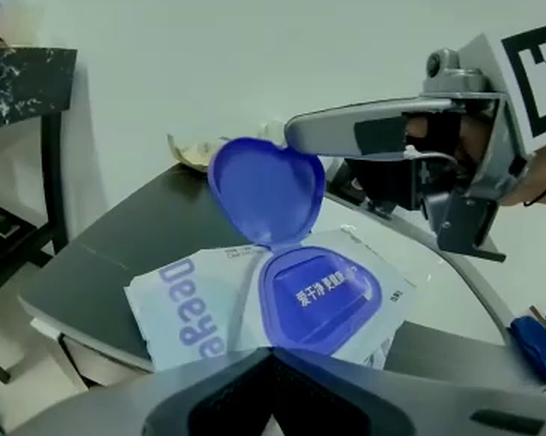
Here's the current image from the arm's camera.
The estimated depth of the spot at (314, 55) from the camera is 39.1 cm.
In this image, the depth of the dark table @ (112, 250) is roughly 12.1 cm.
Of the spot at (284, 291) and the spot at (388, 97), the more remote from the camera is the spot at (388, 97).
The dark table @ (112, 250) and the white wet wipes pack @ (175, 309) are 5.8 cm apart.
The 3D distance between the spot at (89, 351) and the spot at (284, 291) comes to 10.9 cm.
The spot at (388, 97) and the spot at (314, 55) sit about 16.9 cm from each other.
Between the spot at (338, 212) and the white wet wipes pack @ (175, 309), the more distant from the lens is the spot at (338, 212).
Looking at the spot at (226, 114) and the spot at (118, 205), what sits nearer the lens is the spot at (118, 205).
